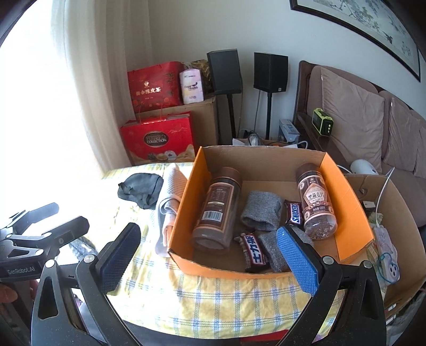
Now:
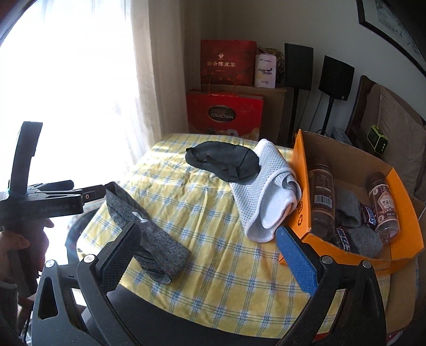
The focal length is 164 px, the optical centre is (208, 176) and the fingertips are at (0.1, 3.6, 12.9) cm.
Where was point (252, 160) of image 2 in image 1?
[159, 187]
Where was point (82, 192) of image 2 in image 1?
[53, 236]
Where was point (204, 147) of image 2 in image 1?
[130, 181]
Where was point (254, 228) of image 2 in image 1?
[159, 246]
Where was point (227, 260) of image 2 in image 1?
[144, 273]
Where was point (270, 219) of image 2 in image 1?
[164, 239]
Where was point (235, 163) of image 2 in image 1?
[149, 192]
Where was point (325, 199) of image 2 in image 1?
[214, 214]
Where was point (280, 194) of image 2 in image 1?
[166, 218]
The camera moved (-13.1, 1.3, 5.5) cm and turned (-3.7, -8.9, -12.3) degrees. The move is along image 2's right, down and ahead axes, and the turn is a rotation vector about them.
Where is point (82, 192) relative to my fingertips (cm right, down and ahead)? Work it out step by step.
In image 1: (53, 236)
Lens distortion: too large to triangulate
Estimated depth ≈ 14.7 cm
Right of the camera ≈ -14.4 cm
Down from the camera ≈ 1.7 cm
Offset = (right, down, depth) − fingertips = (-14.4, 1.7, 14.7) − (0.1, 3.6, 12.9) = (-14.5, -1.9, 1.8) cm
Would the fingertips close on that exact spot? no
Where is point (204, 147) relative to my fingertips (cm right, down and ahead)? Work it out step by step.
In image 1: (130, 181)
Lens distortion: too large to triangulate
Estimated depth ≈ 37.6 cm
Right of the camera = (x − centre x) × depth / focal length = (204 − 208) × 37.6 / 164 = -0.9 cm
Down from the camera = (y − centre y) × depth / focal length = (147 − 176) × 37.6 / 164 = -6.6 cm
Offset = (right, down, depth) − fingertips = (-0.9, -6.6, 37.6) − (0.1, 3.6, 12.9) = (-1.0, -10.2, 24.7) cm
Would the fingertips close on that exact spot? no
